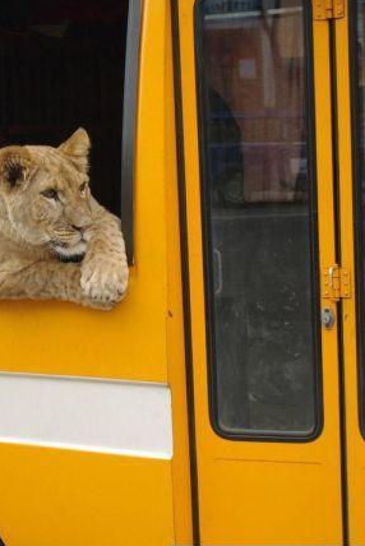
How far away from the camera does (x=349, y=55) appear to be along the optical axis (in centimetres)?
547

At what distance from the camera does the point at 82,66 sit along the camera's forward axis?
7.27 m

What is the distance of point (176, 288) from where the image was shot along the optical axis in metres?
5.88

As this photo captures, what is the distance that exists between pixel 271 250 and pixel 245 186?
0.68ft

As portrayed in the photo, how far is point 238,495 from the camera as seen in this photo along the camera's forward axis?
232 inches

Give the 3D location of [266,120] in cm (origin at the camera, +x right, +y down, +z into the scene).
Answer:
(24, -44, 573)

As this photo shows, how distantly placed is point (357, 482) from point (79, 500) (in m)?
0.96

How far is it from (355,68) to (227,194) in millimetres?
621

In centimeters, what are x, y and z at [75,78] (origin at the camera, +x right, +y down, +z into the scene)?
(-39, -72, 725)

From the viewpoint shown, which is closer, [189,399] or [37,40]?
[189,399]

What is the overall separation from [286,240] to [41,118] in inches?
61.6

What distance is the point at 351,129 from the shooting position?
5512mm

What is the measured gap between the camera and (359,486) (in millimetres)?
5640

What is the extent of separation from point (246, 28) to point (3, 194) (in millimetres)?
981

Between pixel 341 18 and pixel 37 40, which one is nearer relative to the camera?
pixel 341 18

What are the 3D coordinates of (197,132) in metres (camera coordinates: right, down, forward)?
(0.04, -0.42, 5.83)

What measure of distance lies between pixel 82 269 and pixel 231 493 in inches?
31.7

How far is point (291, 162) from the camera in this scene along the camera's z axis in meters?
5.70

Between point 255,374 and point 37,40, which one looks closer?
point 255,374

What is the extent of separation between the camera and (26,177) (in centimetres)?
609

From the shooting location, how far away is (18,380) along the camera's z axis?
6275mm
